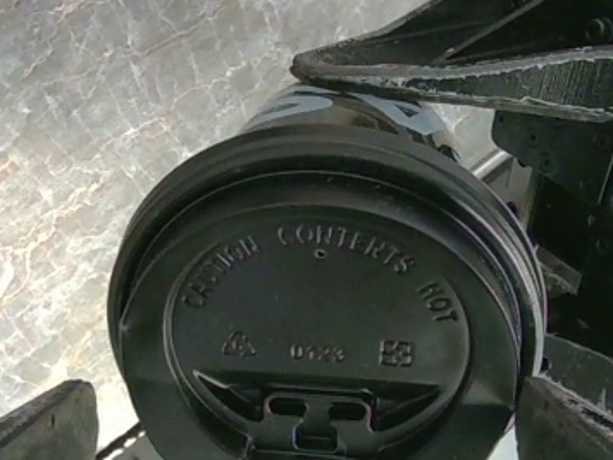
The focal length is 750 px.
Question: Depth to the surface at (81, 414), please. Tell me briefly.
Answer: Looks like 5in.

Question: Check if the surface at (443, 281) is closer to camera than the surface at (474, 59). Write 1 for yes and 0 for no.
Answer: 1

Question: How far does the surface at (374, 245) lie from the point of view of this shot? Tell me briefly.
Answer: Close to 5in.

